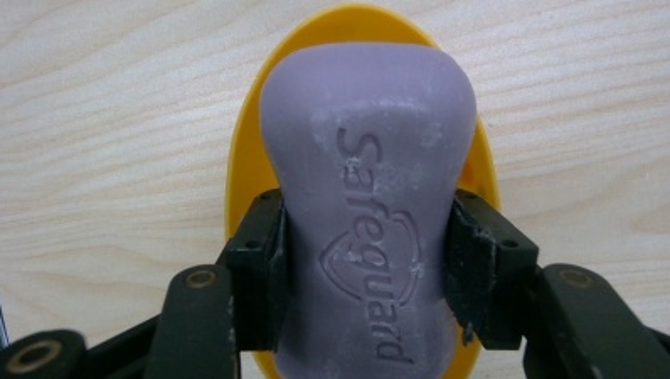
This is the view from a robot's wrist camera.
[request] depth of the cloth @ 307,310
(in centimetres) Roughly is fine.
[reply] Can't see any cloth.
